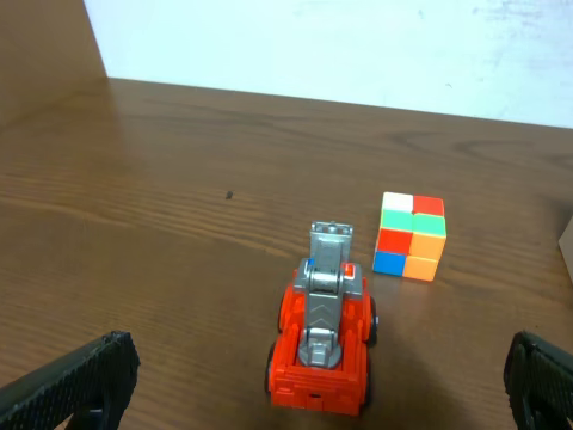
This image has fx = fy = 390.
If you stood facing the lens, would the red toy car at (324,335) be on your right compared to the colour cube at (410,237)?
yes

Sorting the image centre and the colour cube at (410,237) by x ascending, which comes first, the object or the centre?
the centre

